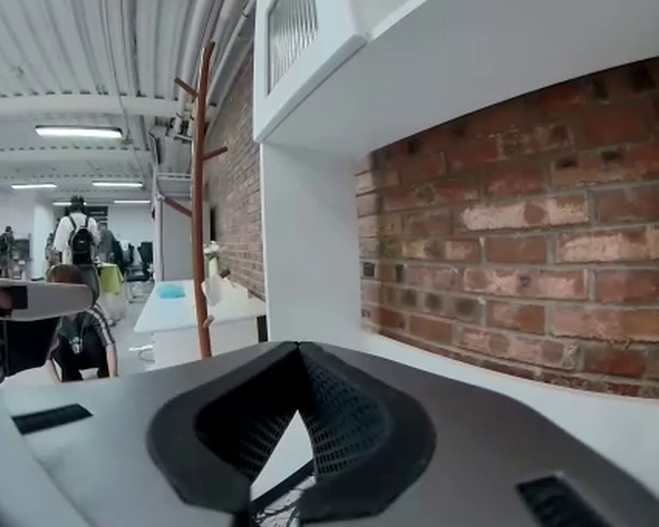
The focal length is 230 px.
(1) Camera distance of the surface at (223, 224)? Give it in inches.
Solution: Roughly 78.7 inches.
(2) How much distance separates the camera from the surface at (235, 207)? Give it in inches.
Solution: 65.1 inches from the camera.
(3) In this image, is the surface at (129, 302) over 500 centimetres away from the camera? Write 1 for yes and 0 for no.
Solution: 0
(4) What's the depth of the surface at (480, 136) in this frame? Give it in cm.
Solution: It's roughly 37.5 centimetres from the lens.
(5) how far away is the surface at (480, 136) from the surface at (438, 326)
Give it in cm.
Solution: 40.0 centimetres or so.
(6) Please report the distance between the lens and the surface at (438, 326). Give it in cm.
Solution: I'd estimate 50.7 centimetres.
